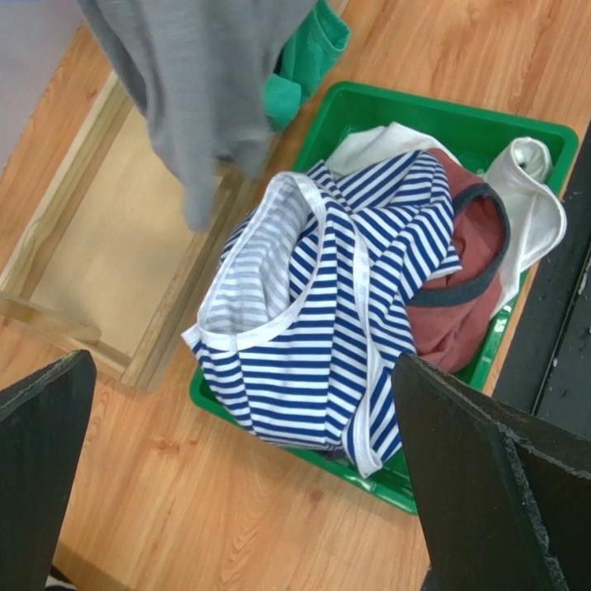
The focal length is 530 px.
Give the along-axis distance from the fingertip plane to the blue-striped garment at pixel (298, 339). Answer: That'd be 5.8 inches.
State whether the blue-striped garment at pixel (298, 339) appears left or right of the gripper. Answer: Right, judging by the image.
